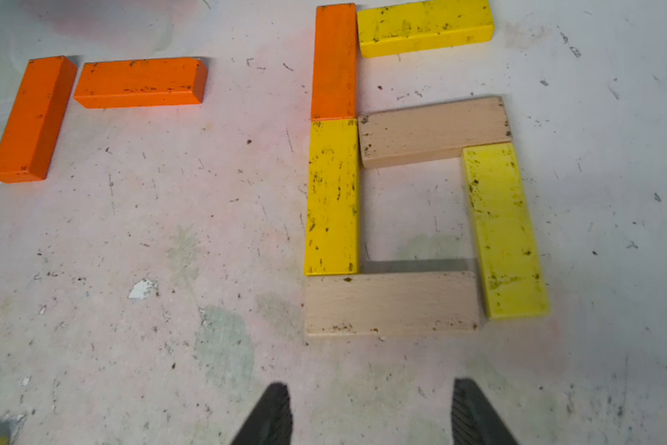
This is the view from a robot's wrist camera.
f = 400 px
### How far must the end effector travel sideways and vertically to aim directly at the orange bar seen at 163,80?
14 centimetres left, then 1 centimetre up

### Which side would I find the yellow bar seen at 499,209 on relative to my fingers, left or right?
right

### How far is the yellow-green bar seen at 333,162 from my fingertips?
roughly 16 centimetres

### Still short of the orange bar seen at 163,80 after the jaws advance 50 centimetres straight ahead? True or false?
false

### Along the gripper's forward direction, how far do the fingertips have left to the yellow bar seen at 499,209?
roughly 13 centimetres

